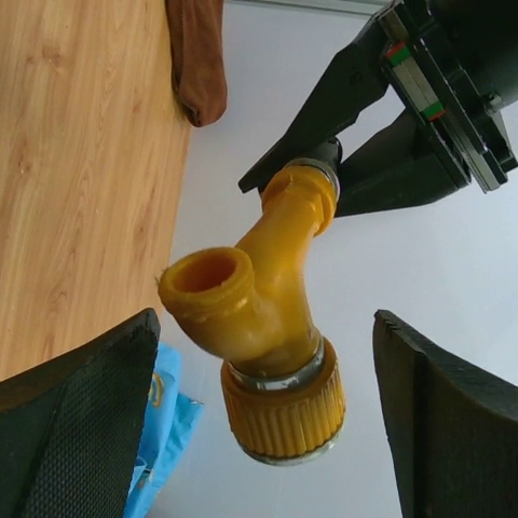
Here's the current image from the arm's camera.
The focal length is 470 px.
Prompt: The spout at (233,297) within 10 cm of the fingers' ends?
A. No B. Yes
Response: B

